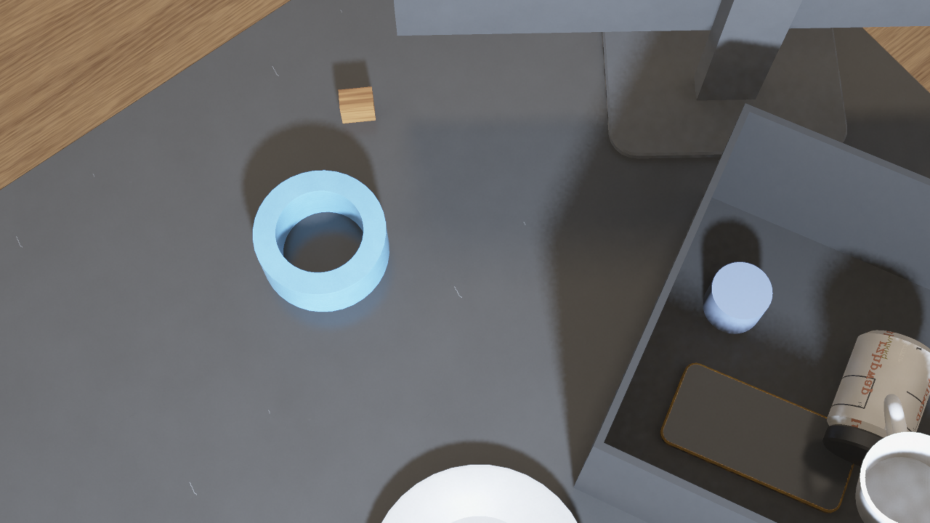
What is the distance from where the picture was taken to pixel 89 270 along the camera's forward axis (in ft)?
3.567

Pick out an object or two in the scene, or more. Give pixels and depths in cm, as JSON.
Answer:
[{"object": "jar", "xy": [868, 390], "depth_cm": 97.2}]

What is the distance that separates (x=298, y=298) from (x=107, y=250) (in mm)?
188

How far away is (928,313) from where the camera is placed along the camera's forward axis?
42.11 inches

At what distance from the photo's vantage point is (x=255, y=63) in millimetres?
1159

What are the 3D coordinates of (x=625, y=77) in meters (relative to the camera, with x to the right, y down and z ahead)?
(0.151, -0.172, 1.143)

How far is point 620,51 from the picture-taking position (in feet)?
3.779

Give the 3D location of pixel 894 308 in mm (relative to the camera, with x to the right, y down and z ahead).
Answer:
(377, 41, 1071)

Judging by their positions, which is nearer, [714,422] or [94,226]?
[714,422]

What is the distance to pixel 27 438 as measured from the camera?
3.396 ft

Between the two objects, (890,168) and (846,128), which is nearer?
(890,168)

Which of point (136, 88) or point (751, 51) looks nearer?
point (751, 51)

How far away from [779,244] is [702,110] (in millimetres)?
145

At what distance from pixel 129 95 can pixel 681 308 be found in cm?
112.6

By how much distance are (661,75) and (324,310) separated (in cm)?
38.4

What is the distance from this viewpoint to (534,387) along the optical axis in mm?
1050

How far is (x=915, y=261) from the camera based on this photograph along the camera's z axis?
104.3cm

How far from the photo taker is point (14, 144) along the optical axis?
1864mm
